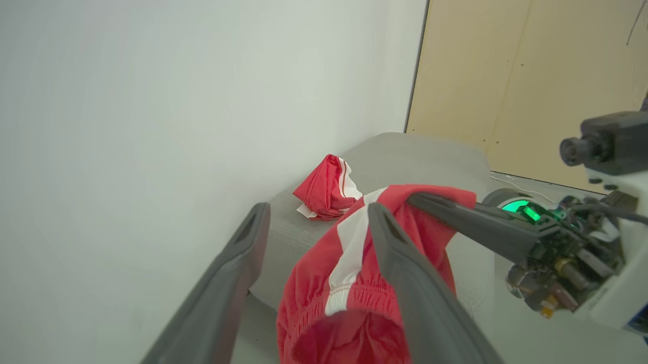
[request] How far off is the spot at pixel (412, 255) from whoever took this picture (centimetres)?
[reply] Seen from the camera, the spot at pixel (412, 255) lies at a depth of 8.1 centimetres.
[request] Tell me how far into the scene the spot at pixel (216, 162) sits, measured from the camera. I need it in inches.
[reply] The spot at pixel (216, 162) sits 22.0 inches from the camera.
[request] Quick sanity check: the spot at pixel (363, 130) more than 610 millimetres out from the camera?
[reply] Yes
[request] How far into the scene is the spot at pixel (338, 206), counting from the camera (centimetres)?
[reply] The camera is separated from the spot at pixel (338, 206) by 52.5 centimetres.
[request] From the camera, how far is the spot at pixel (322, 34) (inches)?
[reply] The depth of the spot at pixel (322, 34) is 29.6 inches.
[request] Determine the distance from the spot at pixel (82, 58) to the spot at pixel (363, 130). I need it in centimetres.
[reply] The spot at pixel (82, 58) and the spot at pixel (363, 130) sit about 106.8 centimetres from each other.
